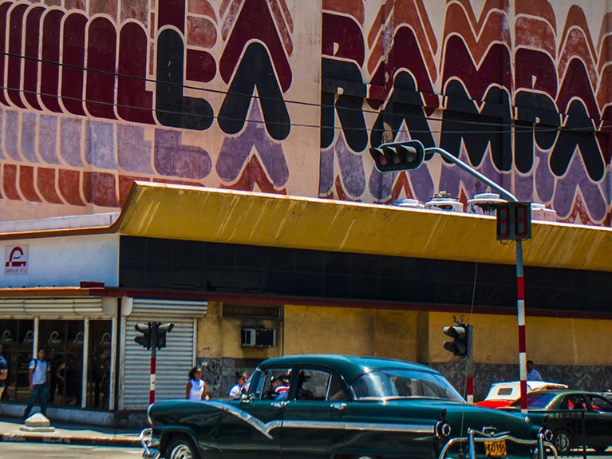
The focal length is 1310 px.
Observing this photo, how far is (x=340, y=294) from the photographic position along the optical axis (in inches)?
1288

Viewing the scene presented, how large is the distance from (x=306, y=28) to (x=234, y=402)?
26.0 meters

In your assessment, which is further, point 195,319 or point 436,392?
point 195,319

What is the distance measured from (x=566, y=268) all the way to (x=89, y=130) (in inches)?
551

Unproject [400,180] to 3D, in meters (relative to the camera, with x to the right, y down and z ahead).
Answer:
(3.01, -1.57, 42.66)

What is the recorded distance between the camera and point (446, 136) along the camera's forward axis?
4380 centimetres

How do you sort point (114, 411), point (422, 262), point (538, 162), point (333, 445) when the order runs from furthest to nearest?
1. point (538, 162)
2. point (422, 262)
3. point (114, 411)
4. point (333, 445)

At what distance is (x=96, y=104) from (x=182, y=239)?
314 inches

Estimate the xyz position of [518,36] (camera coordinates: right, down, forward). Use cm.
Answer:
(734, -671, 4640)

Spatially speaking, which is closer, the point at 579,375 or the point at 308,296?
the point at 308,296

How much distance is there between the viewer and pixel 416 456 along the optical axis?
13.8m

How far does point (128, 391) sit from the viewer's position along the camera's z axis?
2865 cm

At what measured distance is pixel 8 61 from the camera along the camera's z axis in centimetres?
3457

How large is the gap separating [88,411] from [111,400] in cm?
76

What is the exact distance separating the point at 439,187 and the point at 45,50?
14.6 meters

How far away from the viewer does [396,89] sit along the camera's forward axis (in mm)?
42657

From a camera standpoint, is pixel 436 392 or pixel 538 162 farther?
pixel 538 162

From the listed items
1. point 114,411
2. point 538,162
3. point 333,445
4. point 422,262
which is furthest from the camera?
point 538,162

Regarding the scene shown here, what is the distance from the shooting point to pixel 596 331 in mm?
38900

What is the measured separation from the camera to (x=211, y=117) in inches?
1509

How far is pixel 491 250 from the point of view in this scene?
118ft

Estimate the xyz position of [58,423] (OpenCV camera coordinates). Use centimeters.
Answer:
(-554, 435, 2916)

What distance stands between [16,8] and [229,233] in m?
9.60
